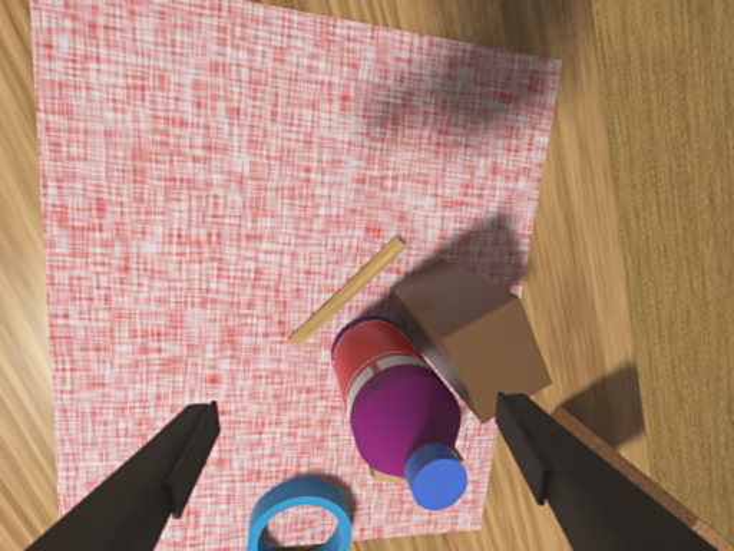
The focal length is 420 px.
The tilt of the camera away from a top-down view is 17 degrees.
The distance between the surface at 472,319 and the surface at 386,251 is 0.120 m.
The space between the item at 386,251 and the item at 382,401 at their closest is 0.016 m.
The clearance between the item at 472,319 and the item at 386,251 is 0.018 m.
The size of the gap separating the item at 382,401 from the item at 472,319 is 0.007 m.
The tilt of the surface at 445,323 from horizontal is 90 degrees.
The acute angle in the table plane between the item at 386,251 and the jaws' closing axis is 41 degrees.
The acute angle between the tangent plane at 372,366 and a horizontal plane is 90 degrees.
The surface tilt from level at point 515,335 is 0 degrees.
